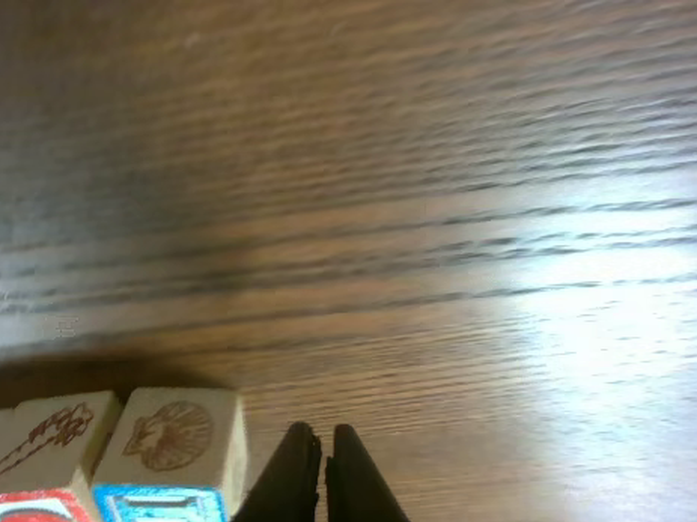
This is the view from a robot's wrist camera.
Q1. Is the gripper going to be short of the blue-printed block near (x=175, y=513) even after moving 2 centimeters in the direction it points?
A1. No.

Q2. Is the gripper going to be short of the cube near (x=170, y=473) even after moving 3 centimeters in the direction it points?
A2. No.

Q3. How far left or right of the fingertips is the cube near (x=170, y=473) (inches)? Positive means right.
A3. -1.4

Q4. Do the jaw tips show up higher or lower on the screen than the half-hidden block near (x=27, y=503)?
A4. Higher.

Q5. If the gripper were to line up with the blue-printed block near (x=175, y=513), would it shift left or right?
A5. left

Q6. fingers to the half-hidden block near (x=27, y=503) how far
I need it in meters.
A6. 0.072

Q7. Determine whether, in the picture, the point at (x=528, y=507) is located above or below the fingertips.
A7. Below.

